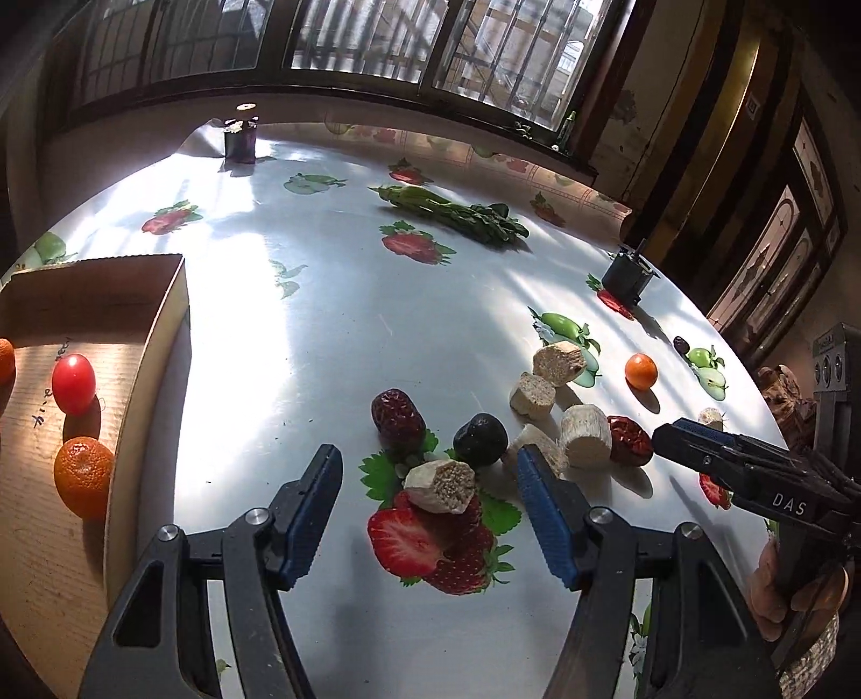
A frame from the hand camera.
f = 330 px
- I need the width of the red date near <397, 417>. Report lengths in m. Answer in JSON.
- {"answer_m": 0.020}
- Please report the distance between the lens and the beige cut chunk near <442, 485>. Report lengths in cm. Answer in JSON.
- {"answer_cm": 12.8}
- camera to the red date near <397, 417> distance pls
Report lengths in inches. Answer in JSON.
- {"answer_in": 5.9}
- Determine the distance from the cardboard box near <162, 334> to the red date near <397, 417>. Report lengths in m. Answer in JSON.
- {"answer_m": 0.130}
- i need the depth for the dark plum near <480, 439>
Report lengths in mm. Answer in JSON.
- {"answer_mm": 153}
